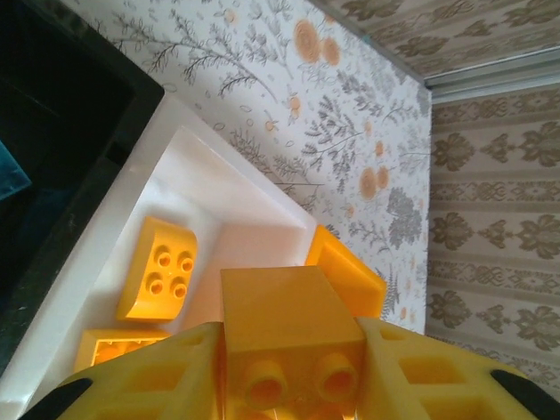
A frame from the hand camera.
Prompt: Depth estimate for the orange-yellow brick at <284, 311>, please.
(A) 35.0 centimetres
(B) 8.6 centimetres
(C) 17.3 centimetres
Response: B

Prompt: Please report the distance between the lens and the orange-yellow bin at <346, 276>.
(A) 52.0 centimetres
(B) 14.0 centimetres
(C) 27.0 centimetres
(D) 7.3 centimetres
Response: C

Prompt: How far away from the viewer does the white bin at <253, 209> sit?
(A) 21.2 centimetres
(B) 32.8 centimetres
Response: A

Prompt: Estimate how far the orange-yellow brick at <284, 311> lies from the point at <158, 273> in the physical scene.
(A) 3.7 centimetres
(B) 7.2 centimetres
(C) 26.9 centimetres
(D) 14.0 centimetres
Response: D

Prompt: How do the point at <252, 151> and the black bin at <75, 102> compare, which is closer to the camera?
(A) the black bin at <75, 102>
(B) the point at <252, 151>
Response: A

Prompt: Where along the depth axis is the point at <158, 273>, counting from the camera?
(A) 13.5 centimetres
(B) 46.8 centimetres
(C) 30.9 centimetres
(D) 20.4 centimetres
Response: D

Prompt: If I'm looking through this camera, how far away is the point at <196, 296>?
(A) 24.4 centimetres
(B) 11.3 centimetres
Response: A

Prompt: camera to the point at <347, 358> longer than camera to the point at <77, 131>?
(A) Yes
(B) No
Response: B

